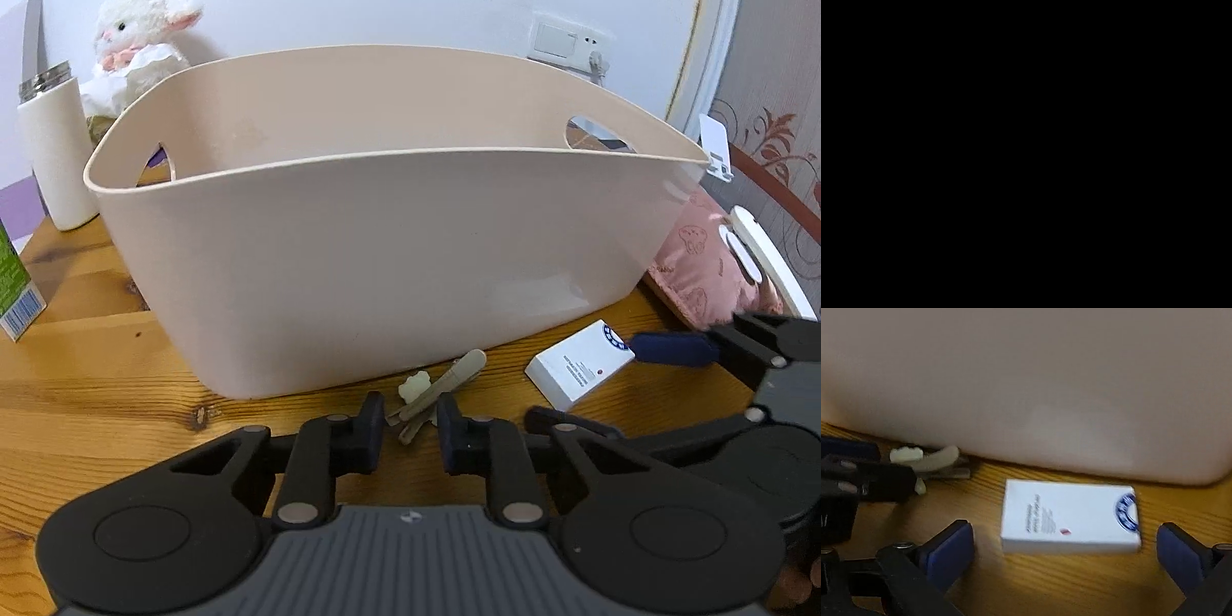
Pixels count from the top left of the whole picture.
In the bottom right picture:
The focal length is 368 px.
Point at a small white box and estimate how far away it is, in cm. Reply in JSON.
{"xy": [1070, 516], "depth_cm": 15.3}
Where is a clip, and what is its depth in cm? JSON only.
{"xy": [930, 460], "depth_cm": 16.5}
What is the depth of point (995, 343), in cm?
12.3
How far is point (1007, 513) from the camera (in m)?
0.152
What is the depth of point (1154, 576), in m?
0.149
